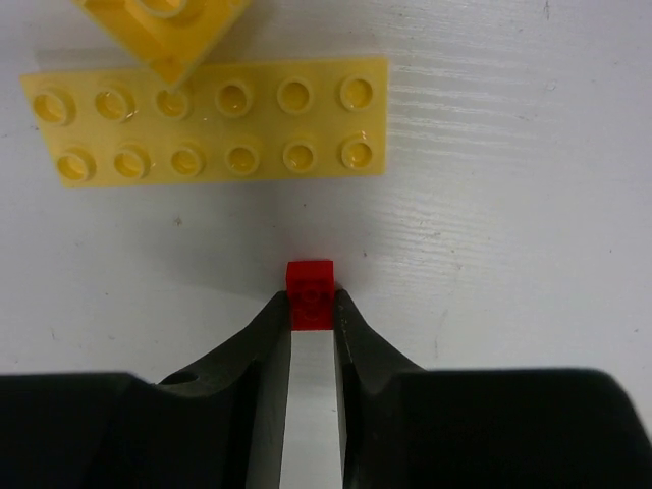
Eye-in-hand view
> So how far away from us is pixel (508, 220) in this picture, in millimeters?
134
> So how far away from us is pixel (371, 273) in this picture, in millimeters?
144
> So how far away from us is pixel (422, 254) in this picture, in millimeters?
140
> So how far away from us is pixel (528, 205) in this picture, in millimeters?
131
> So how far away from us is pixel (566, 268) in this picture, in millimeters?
144
